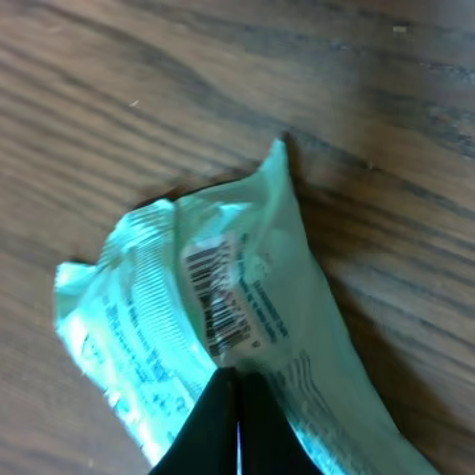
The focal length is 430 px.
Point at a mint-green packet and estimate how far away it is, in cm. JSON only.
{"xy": [202, 296], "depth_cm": 9.2}
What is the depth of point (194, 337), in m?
0.09
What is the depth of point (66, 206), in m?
0.12
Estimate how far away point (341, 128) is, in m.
0.09
